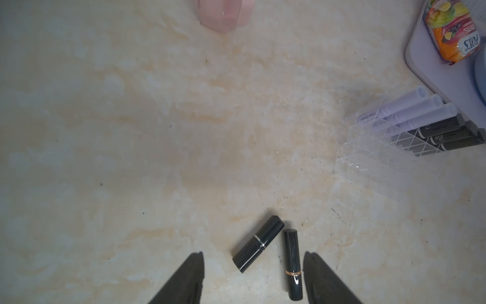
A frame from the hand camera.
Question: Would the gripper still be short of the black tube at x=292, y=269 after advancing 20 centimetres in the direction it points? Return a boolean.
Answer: false

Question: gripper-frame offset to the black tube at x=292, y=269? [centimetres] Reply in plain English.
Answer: Measured from the fingertips in the end effector's frame, the black tube at x=292, y=269 lies 5.4 centimetres to the right, 12.0 centimetres down and 7.0 centimetres forward.

